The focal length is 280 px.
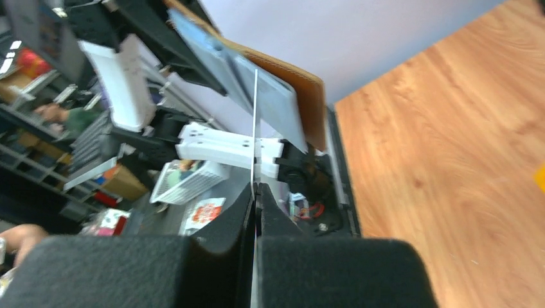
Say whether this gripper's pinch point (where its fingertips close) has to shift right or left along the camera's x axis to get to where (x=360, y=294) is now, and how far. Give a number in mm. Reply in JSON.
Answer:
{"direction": "right", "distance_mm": 16}

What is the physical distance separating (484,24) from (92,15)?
2.322ft

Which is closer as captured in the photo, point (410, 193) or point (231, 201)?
point (410, 193)

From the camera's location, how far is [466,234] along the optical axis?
1.226 ft

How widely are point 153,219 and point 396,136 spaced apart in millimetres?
3281

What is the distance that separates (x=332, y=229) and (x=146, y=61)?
57.2cm

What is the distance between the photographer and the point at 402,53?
0.684 meters

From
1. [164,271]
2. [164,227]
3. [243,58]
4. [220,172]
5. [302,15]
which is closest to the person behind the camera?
[164,271]

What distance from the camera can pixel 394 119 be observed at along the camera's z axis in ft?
1.911

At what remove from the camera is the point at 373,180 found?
0.528 metres

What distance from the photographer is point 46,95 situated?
3.651m

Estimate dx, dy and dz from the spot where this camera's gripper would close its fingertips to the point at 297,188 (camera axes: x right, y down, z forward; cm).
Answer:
(6.0, 5.1, 38.3)

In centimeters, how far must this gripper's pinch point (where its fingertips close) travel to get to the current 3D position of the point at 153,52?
20.5

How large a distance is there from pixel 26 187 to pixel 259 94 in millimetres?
4932

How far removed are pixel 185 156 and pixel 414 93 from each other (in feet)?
1.619

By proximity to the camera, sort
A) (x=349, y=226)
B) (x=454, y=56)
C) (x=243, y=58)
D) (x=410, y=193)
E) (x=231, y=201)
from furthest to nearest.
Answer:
1. (x=231, y=201)
2. (x=454, y=56)
3. (x=349, y=226)
4. (x=410, y=193)
5. (x=243, y=58)

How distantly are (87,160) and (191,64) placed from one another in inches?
24.08

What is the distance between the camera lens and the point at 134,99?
1.463ft

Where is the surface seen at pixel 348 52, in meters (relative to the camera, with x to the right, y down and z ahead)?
(0.197, -0.253, 0.696)

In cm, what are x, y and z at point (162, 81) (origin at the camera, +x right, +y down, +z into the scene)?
(-28.1, -18.7, 72.2)

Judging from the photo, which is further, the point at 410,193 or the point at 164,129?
the point at 164,129

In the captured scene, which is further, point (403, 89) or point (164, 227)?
point (164, 227)

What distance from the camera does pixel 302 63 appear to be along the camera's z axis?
2.377 feet

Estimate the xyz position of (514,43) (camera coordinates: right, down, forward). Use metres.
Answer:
(0.443, -0.197, 0.497)

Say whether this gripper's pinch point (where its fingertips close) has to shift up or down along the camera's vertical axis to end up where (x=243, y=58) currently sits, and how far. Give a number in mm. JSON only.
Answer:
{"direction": "up", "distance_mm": 81}

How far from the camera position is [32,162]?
3.841 metres

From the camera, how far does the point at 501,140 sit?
0.415 m
